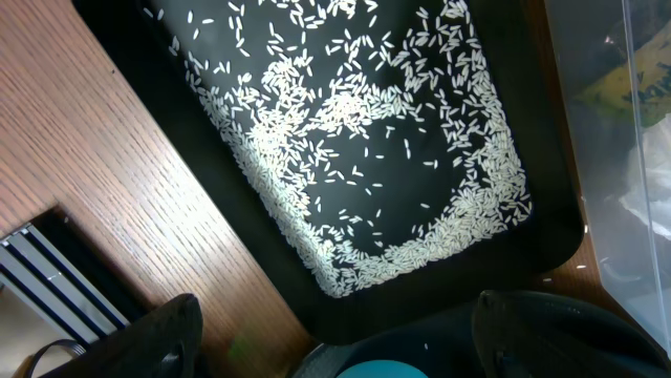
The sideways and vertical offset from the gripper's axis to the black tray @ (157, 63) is 0.10 m to the left and 0.05 m up.
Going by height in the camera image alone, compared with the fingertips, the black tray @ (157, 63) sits higher.
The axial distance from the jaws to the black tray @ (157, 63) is 0.14 m.
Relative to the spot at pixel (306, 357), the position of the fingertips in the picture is higher.
